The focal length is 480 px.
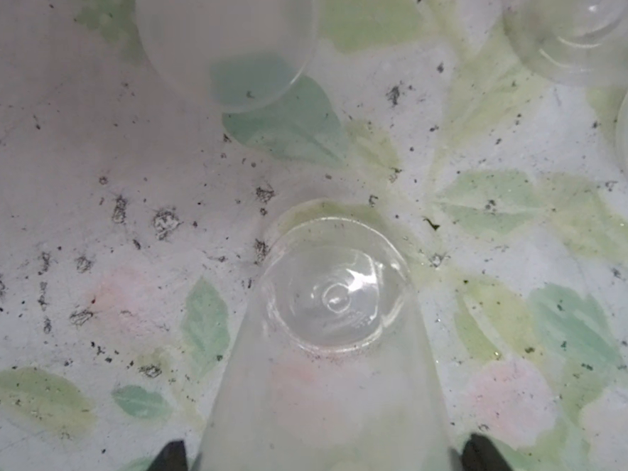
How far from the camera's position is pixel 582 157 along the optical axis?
163 mm

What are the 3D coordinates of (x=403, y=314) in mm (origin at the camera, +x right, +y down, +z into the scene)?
(33, 26, 176)

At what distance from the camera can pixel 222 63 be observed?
15.6 centimetres

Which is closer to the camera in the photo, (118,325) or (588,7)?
(588,7)

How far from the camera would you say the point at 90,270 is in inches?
7.06

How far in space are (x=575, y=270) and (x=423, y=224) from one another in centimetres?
6.0

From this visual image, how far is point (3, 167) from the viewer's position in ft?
0.555

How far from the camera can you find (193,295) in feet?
0.594

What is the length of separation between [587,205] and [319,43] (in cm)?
10.9

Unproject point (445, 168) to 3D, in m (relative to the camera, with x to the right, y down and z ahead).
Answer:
(0.046, -0.022, 0.165)

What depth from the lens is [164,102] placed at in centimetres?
16.1

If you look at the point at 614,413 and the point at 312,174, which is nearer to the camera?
the point at 312,174

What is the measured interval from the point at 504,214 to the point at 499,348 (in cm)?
5.0

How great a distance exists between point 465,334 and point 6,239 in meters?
0.171

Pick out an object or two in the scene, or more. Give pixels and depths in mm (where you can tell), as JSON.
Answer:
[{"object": "slim clear jar", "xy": [332, 347]}, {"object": "table", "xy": [32, 288], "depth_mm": 182}]

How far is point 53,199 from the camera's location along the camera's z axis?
0.564ft

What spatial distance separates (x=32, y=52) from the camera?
0.158 metres
